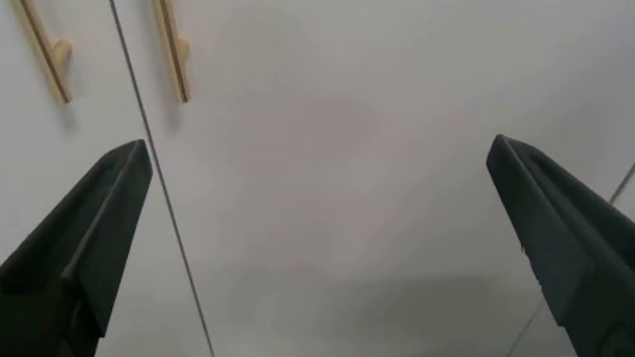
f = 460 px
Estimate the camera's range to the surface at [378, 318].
560 millimetres
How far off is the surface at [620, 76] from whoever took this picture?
323 millimetres
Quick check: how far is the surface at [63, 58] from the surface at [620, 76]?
373 millimetres
